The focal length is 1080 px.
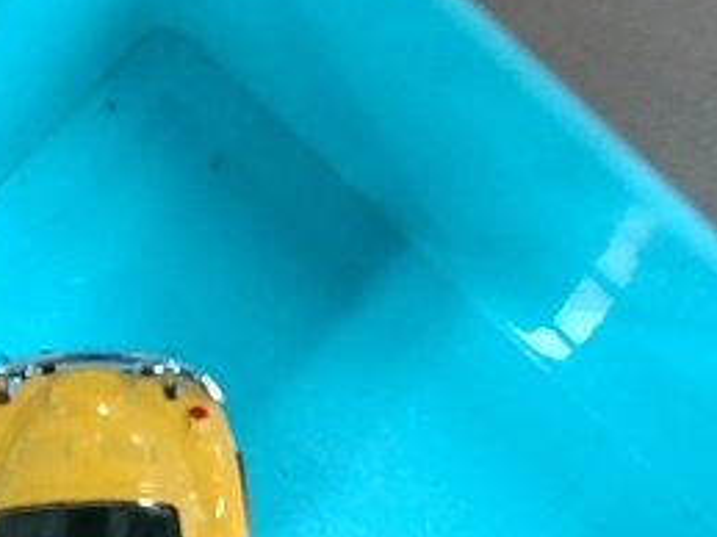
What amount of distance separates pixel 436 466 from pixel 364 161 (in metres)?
0.076

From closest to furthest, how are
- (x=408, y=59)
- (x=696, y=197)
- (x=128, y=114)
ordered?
1. (x=408, y=59)
2. (x=128, y=114)
3. (x=696, y=197)

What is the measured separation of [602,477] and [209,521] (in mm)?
149

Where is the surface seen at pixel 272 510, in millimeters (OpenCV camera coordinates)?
(-21, 59, 257)

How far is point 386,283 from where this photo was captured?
0.872 ft

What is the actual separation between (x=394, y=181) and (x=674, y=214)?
81 mm

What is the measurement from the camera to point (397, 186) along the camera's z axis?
24.8cm

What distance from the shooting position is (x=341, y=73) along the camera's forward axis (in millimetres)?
220

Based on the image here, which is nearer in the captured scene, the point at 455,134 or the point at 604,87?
the point at 455,134

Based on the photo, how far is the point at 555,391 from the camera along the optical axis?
27.1cm

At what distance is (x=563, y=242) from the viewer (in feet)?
0.692

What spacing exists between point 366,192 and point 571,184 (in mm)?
80

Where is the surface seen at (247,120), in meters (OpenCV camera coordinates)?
(-0.027, -0.036, 0.263)

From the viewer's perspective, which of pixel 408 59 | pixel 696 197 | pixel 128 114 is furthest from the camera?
pixel 696 197

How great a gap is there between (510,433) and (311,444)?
0.048 metres

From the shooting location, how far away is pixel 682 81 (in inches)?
11.07

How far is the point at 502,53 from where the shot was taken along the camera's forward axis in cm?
17.6

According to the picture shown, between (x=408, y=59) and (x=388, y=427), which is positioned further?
(x=388, y=427)

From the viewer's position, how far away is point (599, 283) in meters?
0.215

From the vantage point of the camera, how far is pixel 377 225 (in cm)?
26.6

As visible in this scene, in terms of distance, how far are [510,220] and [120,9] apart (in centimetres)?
9.7

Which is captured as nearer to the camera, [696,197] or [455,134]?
[455,134]

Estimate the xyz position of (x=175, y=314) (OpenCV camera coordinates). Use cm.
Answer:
(-4.4, 1.1, 25.7)
